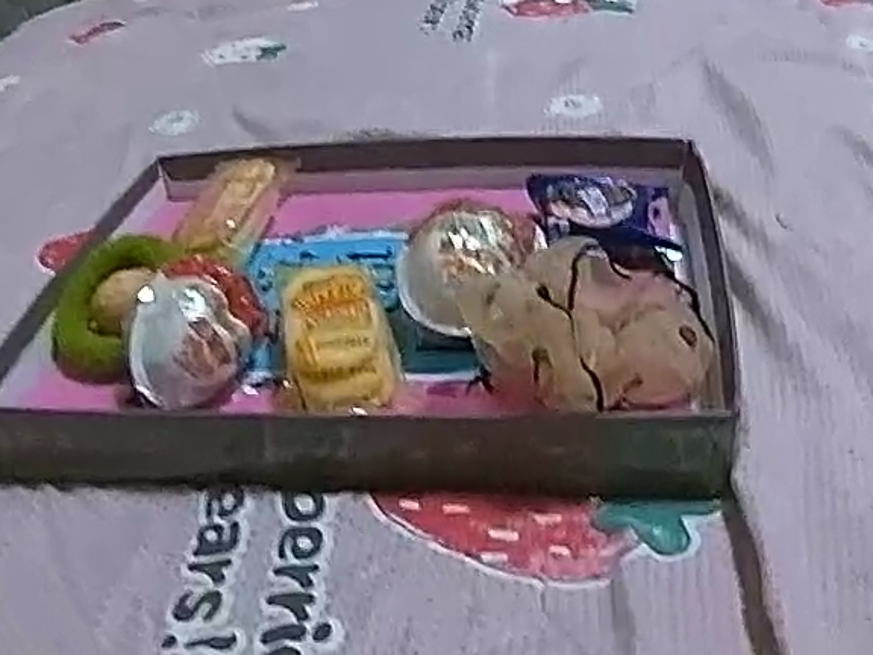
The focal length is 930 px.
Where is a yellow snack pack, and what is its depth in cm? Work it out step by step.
Pixel: (337, 340)
Edge pixels: (282, 344), (390, 331)
Size in pixels = √((390 - 282)² + (344 - 331)²) = 109 px
Physical size ≈ 4.2 cm
Depth = focal length × physical size / size in pixels = 930 × 4.2 / 109 = 35.8 cm
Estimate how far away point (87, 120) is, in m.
0.63
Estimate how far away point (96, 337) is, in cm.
38.8
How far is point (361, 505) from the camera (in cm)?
32.6
